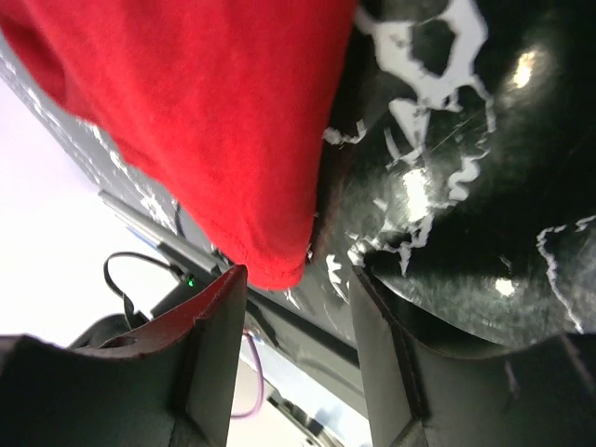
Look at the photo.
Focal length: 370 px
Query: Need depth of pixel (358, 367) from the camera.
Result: About 9.8 inches.
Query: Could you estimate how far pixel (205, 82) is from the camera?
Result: Around 3.9 inches.
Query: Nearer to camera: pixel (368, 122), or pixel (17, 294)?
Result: Pixel (368, 122) sits closer.
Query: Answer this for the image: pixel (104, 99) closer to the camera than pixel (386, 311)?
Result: no
